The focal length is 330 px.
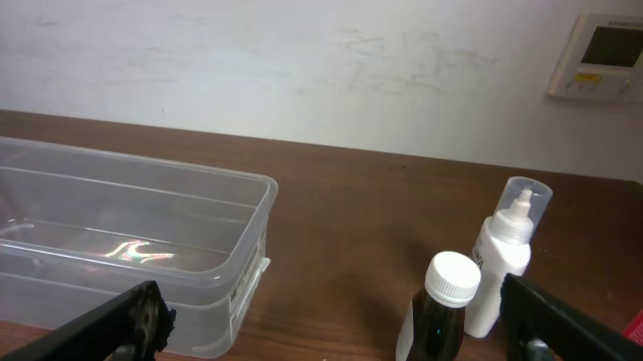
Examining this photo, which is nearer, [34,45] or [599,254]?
[599,254]

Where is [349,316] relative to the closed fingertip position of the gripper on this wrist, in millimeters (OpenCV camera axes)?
(28, 88, 197)

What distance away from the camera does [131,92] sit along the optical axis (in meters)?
0.618

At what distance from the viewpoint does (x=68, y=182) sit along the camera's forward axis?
33.4 cm

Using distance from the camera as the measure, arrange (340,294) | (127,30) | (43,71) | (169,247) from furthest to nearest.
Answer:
(43,71), (127,30), (169,247), (340,294)

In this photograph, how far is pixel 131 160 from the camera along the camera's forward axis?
31.5 centimetres

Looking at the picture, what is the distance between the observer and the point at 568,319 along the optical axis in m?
0.067

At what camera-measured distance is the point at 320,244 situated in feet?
1.230

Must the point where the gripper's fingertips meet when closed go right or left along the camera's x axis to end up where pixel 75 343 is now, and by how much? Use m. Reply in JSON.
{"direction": "left", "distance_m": 0.045}

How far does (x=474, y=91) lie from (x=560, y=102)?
0.145 m

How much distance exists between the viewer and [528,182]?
9.87 inches

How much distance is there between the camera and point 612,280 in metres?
0.361

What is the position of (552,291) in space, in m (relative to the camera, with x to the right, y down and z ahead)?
(0.245, 0.117, 0.338)

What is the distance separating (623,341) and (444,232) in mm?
369

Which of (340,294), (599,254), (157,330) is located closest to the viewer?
(157,330)

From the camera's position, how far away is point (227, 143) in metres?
0.596

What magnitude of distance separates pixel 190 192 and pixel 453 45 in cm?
46.2

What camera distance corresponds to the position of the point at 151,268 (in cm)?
20.6

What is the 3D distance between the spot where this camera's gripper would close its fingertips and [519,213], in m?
0.213

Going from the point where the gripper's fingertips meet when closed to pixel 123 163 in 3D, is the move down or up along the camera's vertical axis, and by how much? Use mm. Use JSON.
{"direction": "up", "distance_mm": 50}

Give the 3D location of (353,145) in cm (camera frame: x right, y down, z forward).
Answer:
(6.6, -6.4, 62.5)

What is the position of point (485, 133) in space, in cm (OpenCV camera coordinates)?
(30.3, -8.3, 58.7)

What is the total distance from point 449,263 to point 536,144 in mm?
513

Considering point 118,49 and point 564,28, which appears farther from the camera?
point 118,49

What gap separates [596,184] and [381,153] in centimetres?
38.4

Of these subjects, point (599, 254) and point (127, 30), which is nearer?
point (599, 254)

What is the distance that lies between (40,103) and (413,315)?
79.5cm
